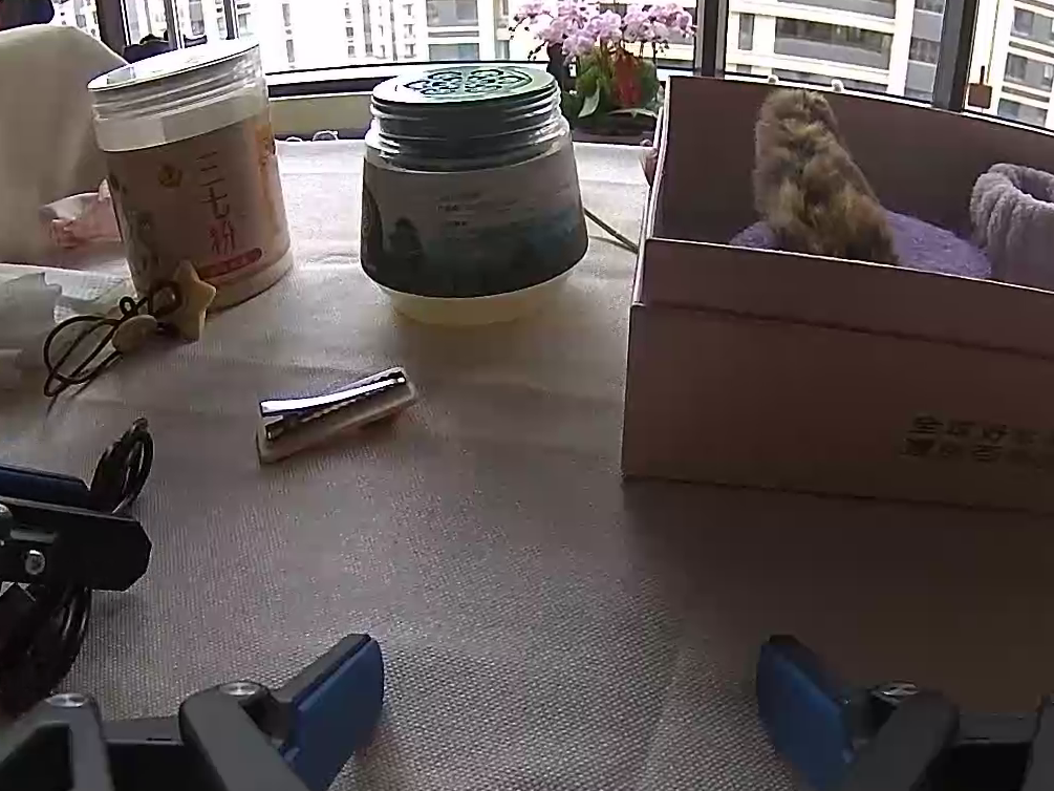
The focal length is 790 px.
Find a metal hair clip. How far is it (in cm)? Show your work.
Location: (335, 414)
Endpoints: (257, 434), (415, 394)
Span in pixels = √((415 - 257)² + (434 - 394)²) = 163 px
Real span ≈ 5.0 cm
Distance = focal length · real span / span in pixels = 790 · 5.0 / 163 = 24.2 cm
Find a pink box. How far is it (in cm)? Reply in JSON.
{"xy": [925, 397], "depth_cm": 18.4}
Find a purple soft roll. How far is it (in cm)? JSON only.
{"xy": [1040, 218], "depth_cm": 25.0}
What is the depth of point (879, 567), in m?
0.187
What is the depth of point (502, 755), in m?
0.148
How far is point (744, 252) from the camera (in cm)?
16.9
